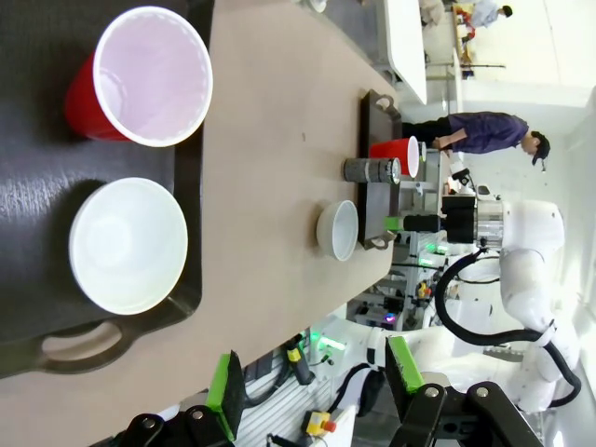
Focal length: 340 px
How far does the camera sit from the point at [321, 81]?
approx. 0.592 m
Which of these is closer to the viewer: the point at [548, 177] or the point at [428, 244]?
the point at [428, 244]
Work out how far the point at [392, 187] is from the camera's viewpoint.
approx. 0.981 m
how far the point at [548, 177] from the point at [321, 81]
approx. 4.238 m
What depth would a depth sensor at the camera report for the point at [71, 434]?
approx. 0.237 m
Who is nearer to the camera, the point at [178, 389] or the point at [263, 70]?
the point at [178, 389]
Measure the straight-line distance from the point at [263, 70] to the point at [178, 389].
approx. 0.444 m
